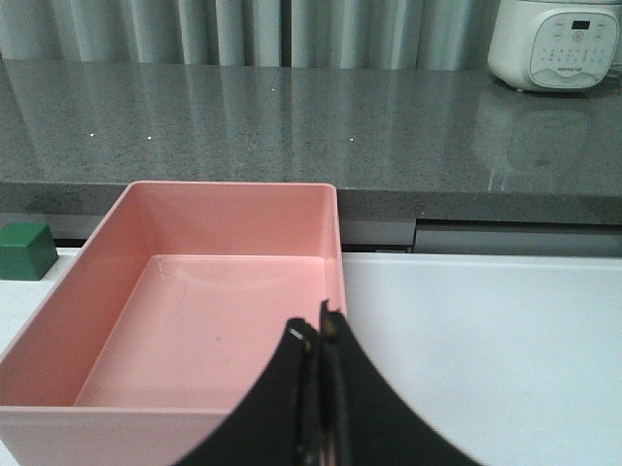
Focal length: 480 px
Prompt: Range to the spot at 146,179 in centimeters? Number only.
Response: 59

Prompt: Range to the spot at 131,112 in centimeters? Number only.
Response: 81

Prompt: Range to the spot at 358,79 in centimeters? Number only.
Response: 104

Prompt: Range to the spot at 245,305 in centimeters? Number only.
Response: 53

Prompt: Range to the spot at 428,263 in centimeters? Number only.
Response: 60

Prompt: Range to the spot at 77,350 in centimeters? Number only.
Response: 42

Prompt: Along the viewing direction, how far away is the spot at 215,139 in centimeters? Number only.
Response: 72

